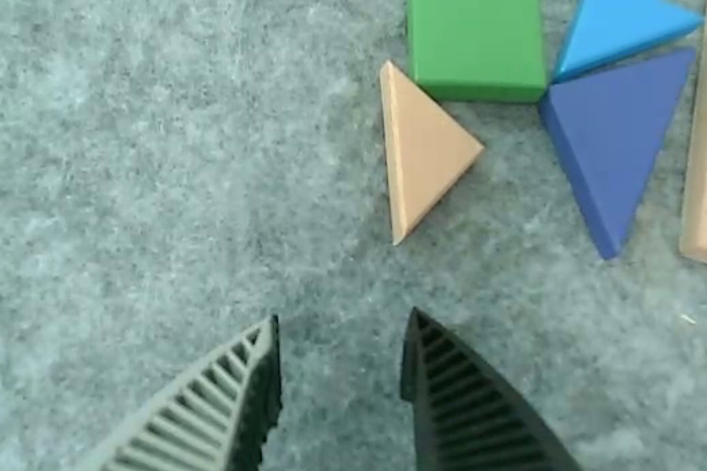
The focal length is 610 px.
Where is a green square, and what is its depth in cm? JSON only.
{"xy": [476, 44], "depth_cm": 16.1}
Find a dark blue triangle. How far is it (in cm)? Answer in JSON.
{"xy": [607, 118], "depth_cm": 16.2}
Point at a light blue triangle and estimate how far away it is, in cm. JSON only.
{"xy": [622, 21], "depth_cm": 16.8}
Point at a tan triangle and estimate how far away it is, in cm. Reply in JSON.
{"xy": [432, 149], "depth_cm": 15.3}
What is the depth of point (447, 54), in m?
0.160
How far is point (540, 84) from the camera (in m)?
0.159
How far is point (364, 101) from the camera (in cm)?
16.5
